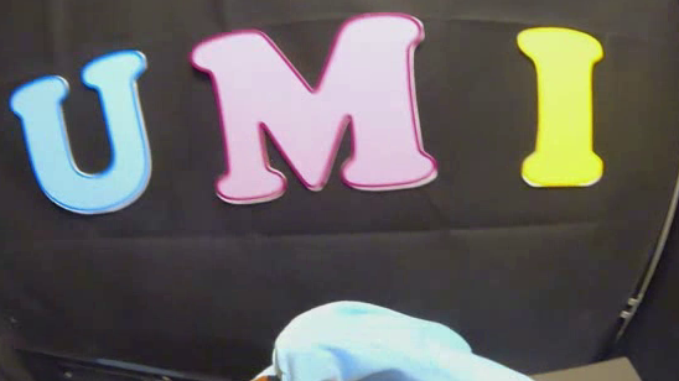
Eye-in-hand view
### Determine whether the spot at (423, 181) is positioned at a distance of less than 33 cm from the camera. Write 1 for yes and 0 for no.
0

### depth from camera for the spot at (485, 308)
70.1 cm.

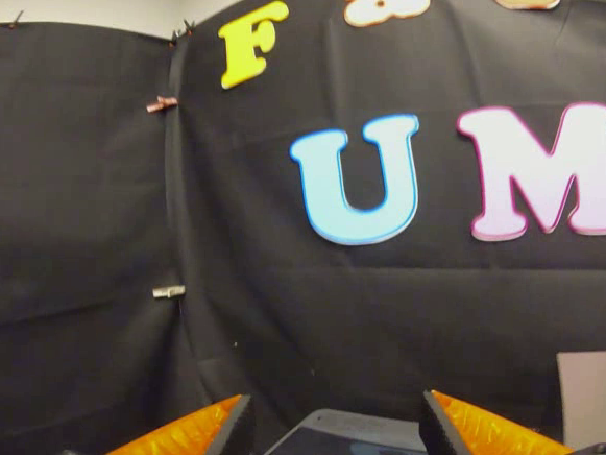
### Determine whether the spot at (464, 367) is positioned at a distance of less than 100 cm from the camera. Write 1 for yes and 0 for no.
1

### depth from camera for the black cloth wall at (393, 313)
77.1 cm.

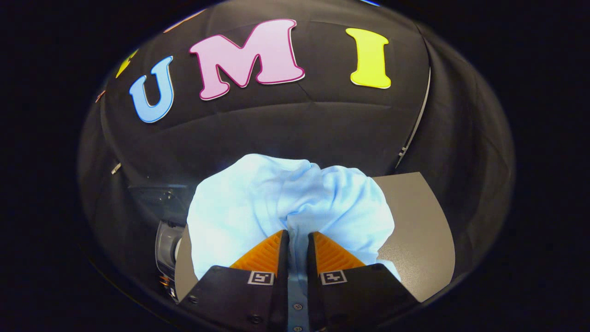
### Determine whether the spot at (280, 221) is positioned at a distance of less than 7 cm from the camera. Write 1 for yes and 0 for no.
0

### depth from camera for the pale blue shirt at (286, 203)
16.1 cm.

